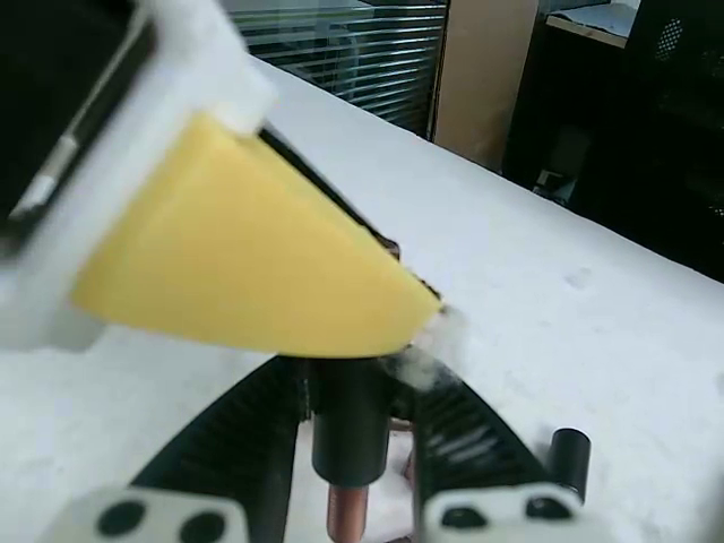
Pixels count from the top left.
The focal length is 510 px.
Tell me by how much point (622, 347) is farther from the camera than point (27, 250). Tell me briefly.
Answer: Looks like 24.6 centimetres.
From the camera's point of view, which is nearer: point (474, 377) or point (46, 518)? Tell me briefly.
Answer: It looks like point (46, 518) is nearer.
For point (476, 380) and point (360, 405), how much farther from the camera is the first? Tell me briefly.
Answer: Point (476, 380) is 14.8 centimetres farther back.
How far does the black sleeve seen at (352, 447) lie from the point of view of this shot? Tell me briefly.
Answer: Looks like 12.4 centimetres.
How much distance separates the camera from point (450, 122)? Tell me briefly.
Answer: It's 128.9 centimetres away.
